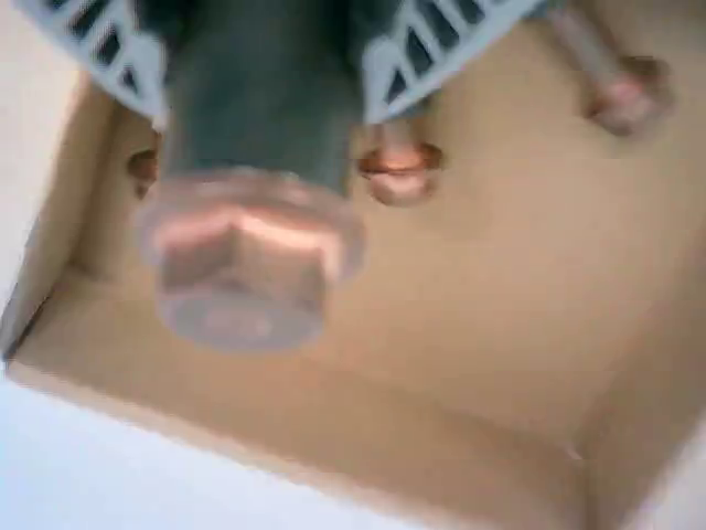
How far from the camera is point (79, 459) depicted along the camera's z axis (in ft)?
0.781

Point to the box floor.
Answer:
(474, 287)

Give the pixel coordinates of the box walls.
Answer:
(299, 436)

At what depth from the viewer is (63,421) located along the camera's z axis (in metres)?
0.247

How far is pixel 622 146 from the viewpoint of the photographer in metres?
0.176

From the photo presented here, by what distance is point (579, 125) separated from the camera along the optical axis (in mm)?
174

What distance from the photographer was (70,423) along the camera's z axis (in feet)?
0.810

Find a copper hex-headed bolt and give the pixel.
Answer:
(248, 260)

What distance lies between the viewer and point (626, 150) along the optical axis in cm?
17.7
